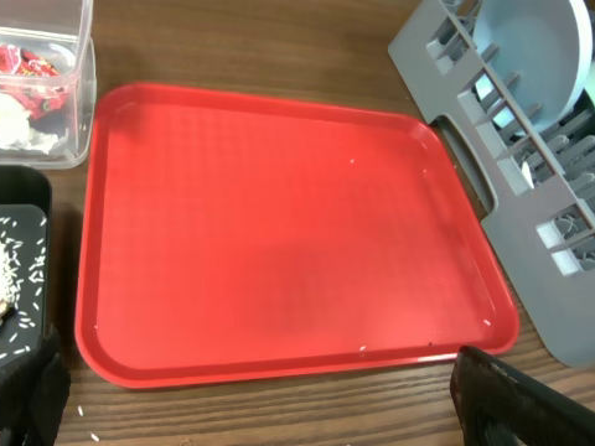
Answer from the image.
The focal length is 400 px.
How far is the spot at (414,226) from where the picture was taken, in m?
0.45
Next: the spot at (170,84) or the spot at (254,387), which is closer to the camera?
spot at (254,387)
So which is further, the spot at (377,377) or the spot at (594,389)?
spot at (594,389)
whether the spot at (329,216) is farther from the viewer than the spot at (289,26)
no
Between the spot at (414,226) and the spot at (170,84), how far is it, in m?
0.31
